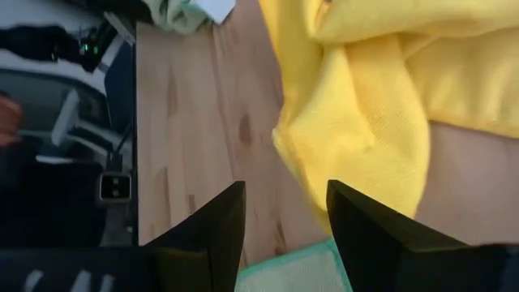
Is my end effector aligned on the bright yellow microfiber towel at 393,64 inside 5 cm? No
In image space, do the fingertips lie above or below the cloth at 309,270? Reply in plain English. In the 2D image, the fingertips are above the cloth at 309,270.
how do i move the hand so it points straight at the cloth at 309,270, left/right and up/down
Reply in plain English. The lateral and vertical move bringing the gripper in line with the cloth at 309,270 is 2.3 cm right and 9.9 cm down.
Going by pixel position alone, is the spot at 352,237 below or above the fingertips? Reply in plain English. In the frame, the spot at 352,237 is below the fingertips.
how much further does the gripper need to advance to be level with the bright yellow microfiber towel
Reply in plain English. Depth-wise, along the approach, the bright yellow microfiber towel lies in front of the fingers by 8.1 cm.
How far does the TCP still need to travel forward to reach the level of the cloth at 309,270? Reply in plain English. Along where the gripper points, the separation between its tips and the cloth at 309,270 is 5.5 cm.
